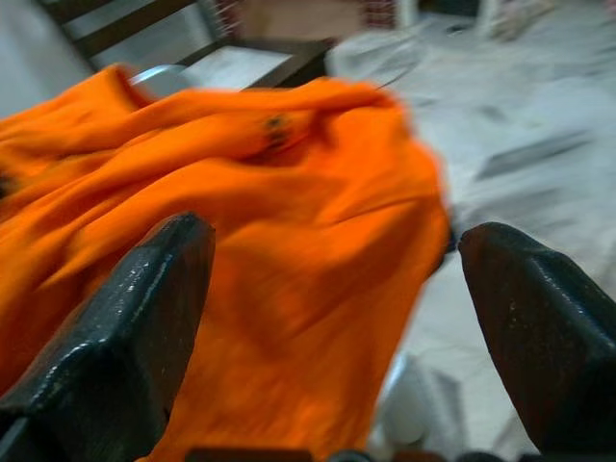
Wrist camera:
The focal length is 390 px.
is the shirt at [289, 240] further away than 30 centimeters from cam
Nope
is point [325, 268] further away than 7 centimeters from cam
Yep
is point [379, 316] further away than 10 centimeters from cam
Yep
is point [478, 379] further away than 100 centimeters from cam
Nope
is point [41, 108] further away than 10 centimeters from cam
Yep
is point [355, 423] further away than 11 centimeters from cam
Yep
